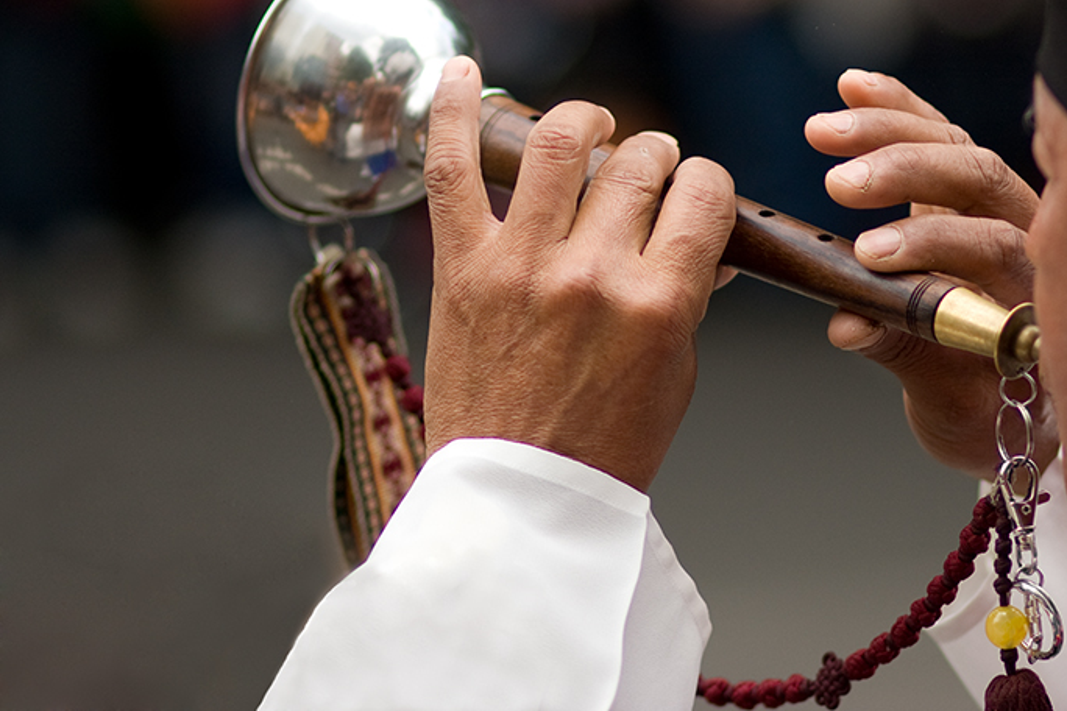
Does the beaded strap seen at x=359, y=389 measure less than 7 cm from side to side? Reply YES or NO.
=> YES
Can you measure the beaded strap seen at x=359, y=389 to the wooden tube seen at x=769, y=245, in cm?
=> I'd say 20.3 cm.
how far away is the musical instrument from the camera in this shot
Answer in cm.
=> Close to 86.8 cm.
